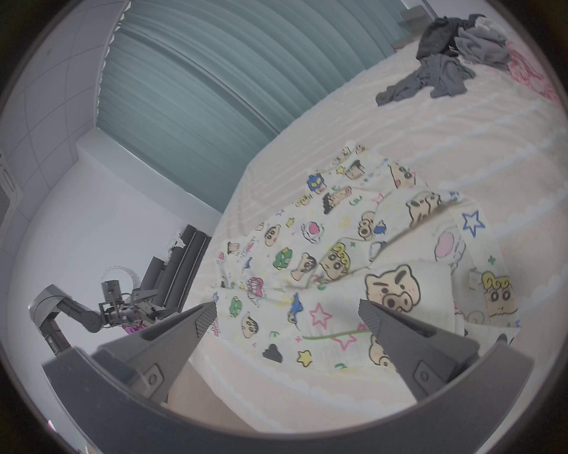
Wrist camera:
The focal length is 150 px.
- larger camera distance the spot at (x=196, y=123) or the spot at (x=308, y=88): spot at (x=196, y=123)
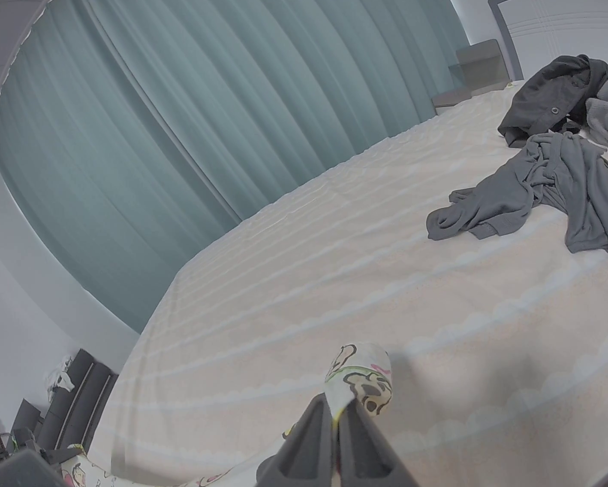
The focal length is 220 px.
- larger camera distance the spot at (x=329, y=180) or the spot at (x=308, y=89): spot at (x=308, y=89)
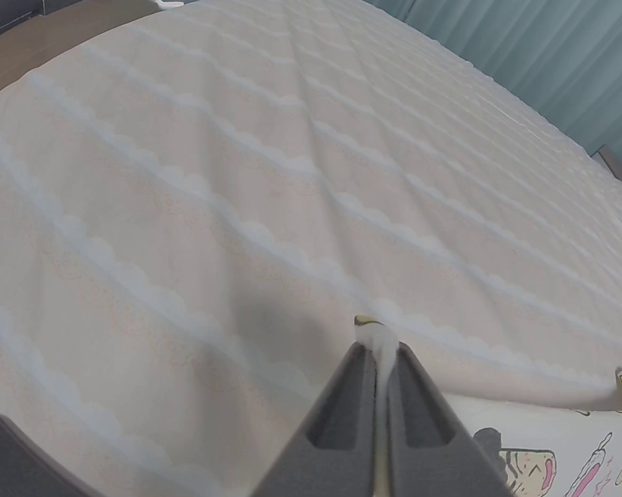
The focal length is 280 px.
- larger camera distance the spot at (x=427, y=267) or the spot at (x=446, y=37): spot at (x=446, y=37)
